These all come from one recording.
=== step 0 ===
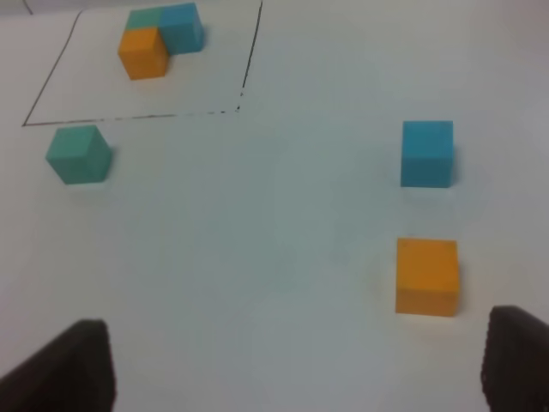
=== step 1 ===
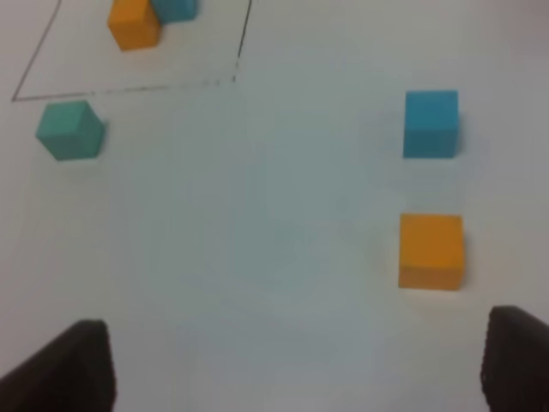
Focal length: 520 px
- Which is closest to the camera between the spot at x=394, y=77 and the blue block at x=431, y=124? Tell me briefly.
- The nearer one is the blue block at x=431, y=124.
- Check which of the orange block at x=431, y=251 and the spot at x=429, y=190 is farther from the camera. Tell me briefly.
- That would be the spot at x=429, y=190.
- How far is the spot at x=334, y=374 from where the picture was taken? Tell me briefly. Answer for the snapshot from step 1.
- Looks like 13.5 in.
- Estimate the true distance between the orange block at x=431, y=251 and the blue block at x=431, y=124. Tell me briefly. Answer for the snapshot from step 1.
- 4.3 in
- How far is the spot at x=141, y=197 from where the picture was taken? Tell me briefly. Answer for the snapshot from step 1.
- About 17.8 in.
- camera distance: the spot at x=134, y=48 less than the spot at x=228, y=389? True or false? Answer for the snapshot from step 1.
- false
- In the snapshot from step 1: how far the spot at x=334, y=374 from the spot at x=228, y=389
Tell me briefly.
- Just about 2.8 in.
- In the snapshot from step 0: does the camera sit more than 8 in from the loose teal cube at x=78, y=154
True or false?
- true
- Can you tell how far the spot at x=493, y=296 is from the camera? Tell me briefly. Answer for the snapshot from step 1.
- That's 14.0 in.
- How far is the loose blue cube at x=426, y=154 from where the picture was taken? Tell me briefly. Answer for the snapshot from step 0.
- I'd estimate 16.4 in.
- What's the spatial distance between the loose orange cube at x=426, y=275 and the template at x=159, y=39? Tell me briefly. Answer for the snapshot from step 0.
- Close to 15.5 in.
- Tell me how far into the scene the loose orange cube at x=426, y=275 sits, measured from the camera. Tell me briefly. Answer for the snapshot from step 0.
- About 13.9 in from the camera.
